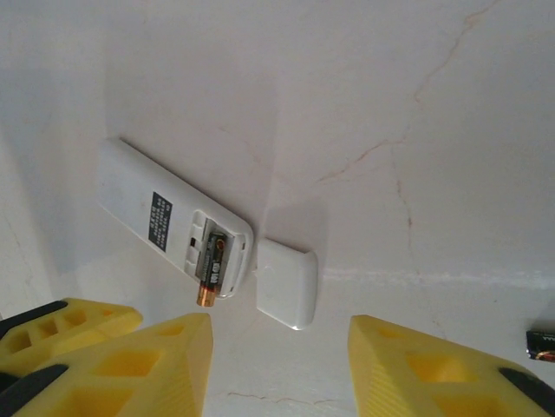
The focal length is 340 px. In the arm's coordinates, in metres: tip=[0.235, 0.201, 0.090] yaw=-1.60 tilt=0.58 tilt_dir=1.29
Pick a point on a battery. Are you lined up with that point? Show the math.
Battery: at (211, 274)
Where the gripper would land: (372, 236)
Offset right in the image ≈ -0.084 m
Offset up in the image ≈ -0.036 m
Image right, in the arm's axes = (cos(yaw), sin(yaw)) = (cos(-1.60), sin(-1.60)) = (-0.029, -1.000)
Image up, in the arm's axes = (-sin(yaw), cos(yaw)) = (1.000, -0.029)
Move = offset right × image right + offset up × image up = -0.084 × (-0.029, -1.000) + (-0.036) × (1.000, -0.029) = (-0.034, 0.085) m
Goal = tip + move = (0.235, 0.201) + (-0.034, 0.085) = (0.201, 0.286) m
Distance to move = √((-0.034)² + 0.085²) = 0.092 m
Lined up (within 0.02 m)? 0.092 ≥ 0.02, so no
